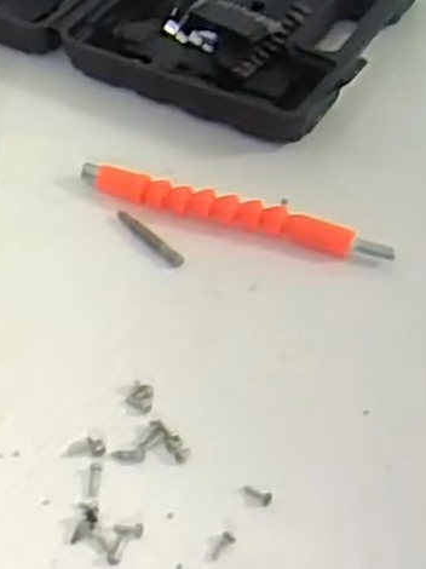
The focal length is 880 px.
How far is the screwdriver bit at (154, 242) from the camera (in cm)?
45.6
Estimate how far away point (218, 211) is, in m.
0.455
